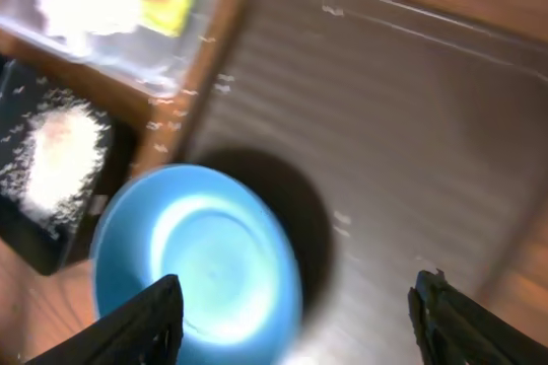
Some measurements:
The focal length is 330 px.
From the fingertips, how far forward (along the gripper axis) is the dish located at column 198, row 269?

Estimated 185 mm.

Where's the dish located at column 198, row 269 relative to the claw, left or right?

Should be left.

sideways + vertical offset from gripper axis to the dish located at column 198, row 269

The gripper should go 92 mm left and 142 mm down.

